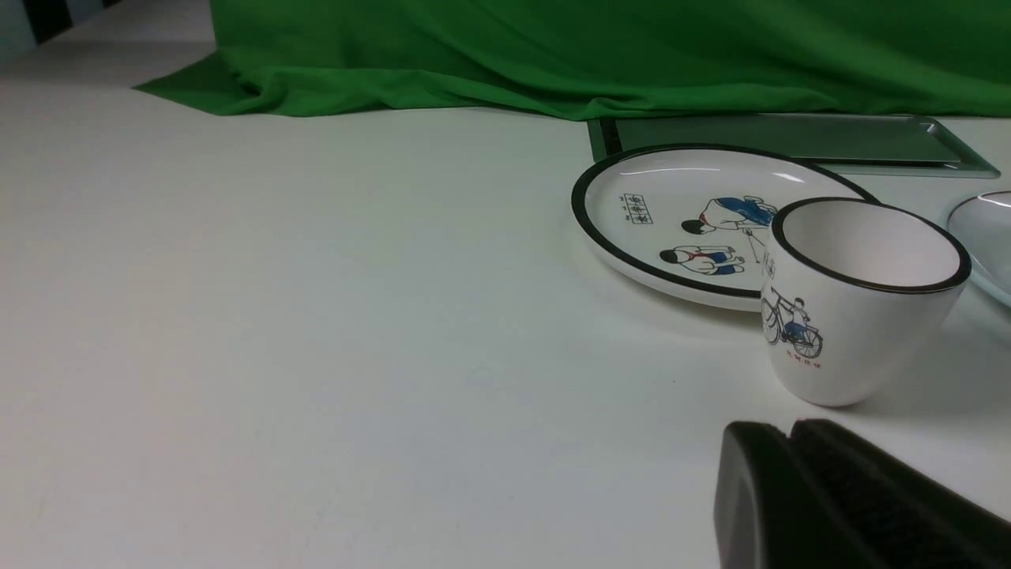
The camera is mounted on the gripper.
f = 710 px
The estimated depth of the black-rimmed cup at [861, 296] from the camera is 11 inches.
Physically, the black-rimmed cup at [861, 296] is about 4 inches in length.
